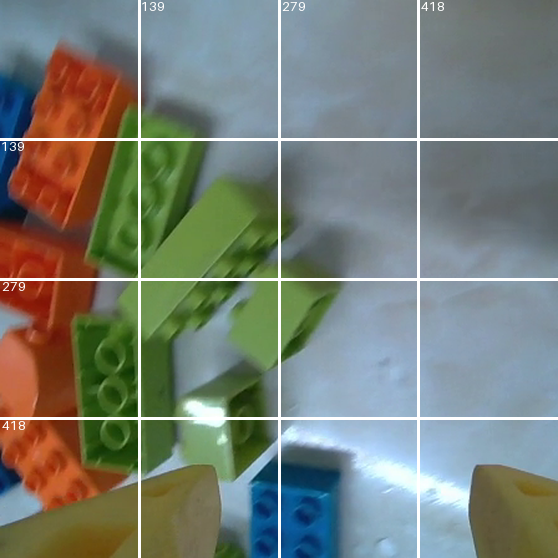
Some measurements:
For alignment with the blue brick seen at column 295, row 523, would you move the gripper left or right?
left

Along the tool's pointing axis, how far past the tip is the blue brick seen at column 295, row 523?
~5.9 centimetres

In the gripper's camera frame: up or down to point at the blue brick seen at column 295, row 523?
down

